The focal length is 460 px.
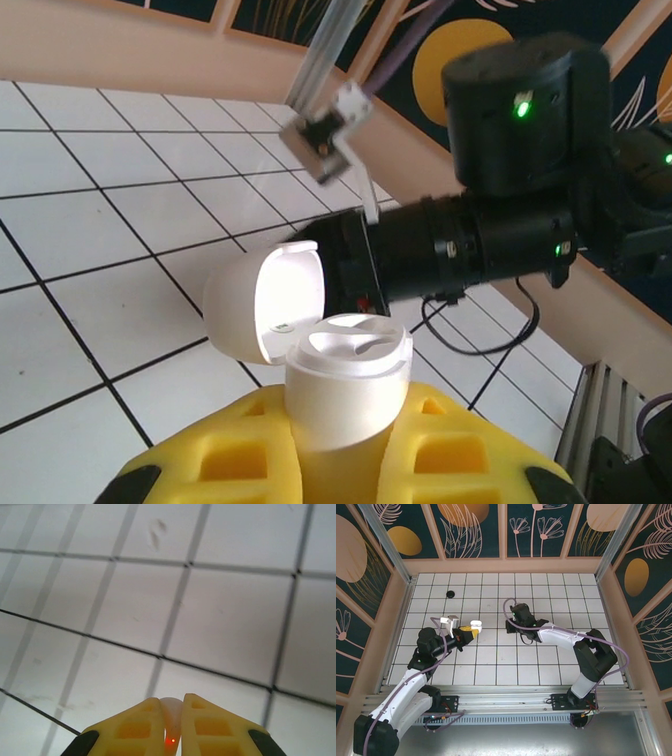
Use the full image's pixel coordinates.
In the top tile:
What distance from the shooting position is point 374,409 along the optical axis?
7.3 cm

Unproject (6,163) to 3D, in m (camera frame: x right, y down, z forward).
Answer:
(-0.306, -0.082, 0.410)

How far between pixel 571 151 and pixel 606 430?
0.514 meters

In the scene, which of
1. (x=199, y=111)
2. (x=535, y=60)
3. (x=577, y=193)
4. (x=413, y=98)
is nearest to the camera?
(x=535, y=60)

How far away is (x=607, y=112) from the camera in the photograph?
21.4 centimetres

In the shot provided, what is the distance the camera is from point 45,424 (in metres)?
0.270

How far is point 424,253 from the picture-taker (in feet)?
0.824

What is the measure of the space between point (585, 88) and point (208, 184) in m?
0.440

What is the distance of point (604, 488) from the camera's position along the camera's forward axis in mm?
471

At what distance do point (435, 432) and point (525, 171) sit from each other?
7.01 inches

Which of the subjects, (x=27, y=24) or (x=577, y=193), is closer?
(x=577, y=193)

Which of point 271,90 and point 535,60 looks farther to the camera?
point 271,90

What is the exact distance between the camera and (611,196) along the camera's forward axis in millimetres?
224

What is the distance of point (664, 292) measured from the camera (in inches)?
26.82

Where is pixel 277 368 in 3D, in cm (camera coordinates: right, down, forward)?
(-5.2, 10.4, 40.5)

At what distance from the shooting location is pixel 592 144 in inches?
8.77

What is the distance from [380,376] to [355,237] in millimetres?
167
